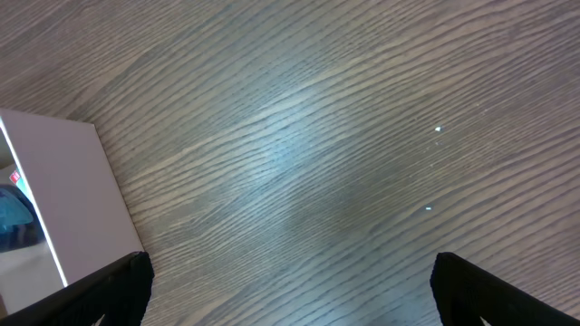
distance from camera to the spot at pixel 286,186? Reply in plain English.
Roughly 31.4 cm.
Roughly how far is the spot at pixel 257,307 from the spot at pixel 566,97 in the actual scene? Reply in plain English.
Close to 38.1 cm.
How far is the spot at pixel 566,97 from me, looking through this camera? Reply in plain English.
Estimated at 28.9 cm.
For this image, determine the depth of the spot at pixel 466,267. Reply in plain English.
Estimated at 7.8 cm.
